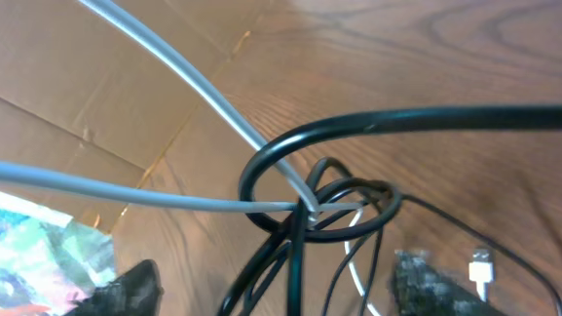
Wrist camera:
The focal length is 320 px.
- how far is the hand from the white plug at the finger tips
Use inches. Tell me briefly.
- That's about 9.4 inches.
